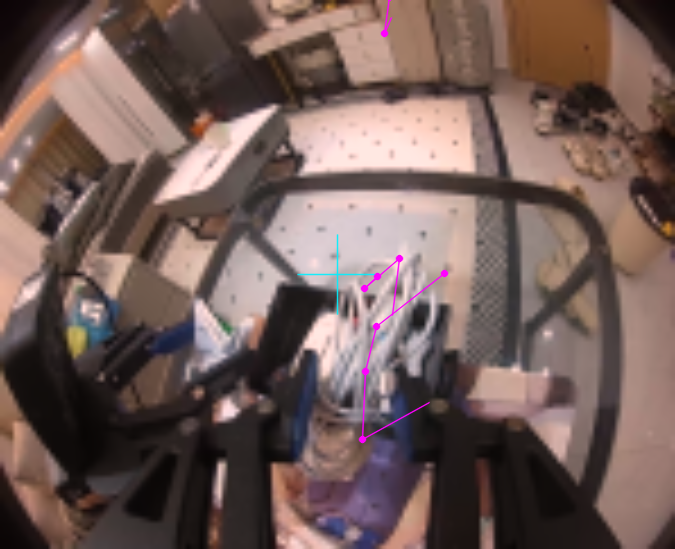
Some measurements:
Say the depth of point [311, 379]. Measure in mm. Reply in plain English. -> As far as I can tell, point [311, 379] is 102 millimetres from the camera.
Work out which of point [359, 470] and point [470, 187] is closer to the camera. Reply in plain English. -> Of point [359, 470] and point [470, 187], the lower depth value goes to point [359, 470].
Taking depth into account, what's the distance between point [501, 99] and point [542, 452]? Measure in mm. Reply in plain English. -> The vector from point [501, 99] to point [542, 452] has a length of 1854 millimetres.
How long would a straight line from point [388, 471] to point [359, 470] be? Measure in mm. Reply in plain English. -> The segment joining point [388, 471] and point [359, 470] has a length of 31 millimetres.
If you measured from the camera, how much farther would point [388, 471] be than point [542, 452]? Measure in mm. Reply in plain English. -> The range offset of point [388, 471] beyond point [542, 452] is 176 millimetres.
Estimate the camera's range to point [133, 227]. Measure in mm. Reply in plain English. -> The camera's distance to point [133, 227] comes out to 1233 millimetres.
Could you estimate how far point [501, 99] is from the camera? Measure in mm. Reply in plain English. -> Seen from the camera, point [501, 99] lies at a depth of 1073 millimetres.
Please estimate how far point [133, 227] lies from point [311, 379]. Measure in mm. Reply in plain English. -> Measured point to point, point [133, 227] and point [311, 379] are 1875 millimetres apart.
